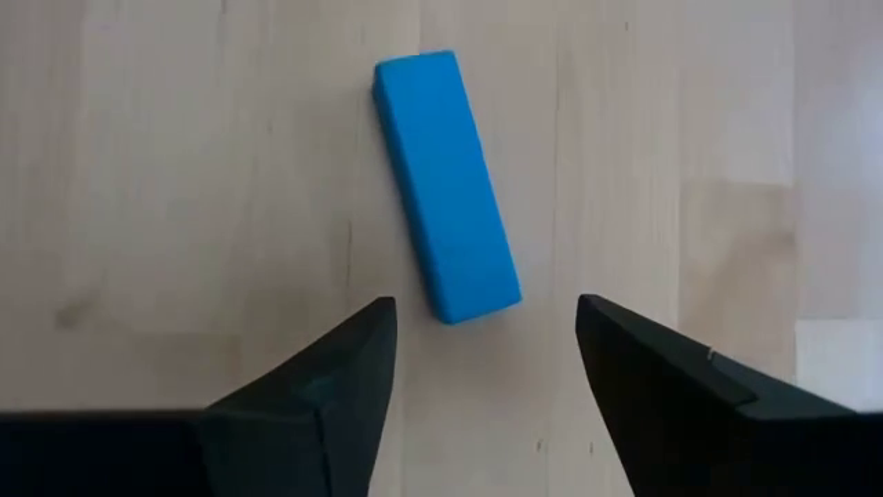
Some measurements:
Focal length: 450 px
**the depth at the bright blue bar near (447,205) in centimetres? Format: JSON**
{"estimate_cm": 12.4}

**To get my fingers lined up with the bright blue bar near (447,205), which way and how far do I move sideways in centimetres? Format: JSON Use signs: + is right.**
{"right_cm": -0.8}

